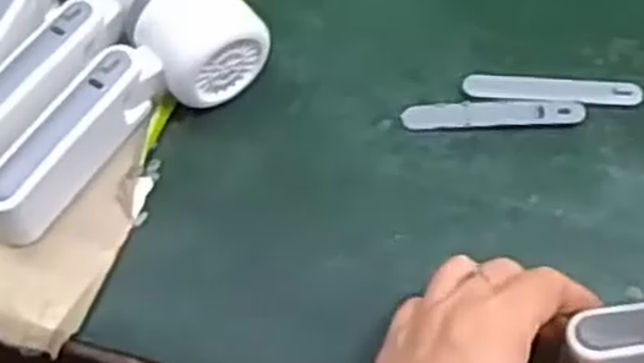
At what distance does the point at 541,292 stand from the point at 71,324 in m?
0.214

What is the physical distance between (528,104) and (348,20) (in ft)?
0.383

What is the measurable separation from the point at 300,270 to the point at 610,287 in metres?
0.149

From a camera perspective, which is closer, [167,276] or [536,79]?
[167,276]

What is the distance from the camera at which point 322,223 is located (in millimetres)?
475

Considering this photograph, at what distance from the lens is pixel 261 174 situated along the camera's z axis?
0.489 metres

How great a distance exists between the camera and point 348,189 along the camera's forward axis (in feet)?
1.592

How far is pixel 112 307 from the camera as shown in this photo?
0.447 meters

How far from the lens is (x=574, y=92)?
1.655 ft

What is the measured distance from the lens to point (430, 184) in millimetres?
482

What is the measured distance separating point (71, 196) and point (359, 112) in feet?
0.507

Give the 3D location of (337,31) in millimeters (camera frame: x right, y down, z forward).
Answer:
(9, -86, 539)

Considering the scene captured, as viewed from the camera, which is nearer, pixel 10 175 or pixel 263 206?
pixel 10 175

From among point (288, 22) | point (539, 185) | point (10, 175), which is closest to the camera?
point (10, 175)

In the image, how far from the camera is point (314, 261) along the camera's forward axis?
464mm

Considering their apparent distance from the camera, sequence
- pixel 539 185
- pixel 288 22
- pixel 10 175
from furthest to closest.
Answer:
pixel 288 22, pixel 539 185, pixel 10 175

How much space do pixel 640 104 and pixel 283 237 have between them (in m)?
0.207

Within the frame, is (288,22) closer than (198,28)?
No

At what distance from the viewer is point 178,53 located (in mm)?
472

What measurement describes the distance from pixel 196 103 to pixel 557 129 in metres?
0.190

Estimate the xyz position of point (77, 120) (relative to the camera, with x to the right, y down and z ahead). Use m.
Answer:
(-0.116, -0.029, 0.452)

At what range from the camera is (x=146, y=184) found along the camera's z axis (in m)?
0.479

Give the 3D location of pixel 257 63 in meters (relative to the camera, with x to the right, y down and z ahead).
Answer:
(-0.034, -0.062, 0.498)
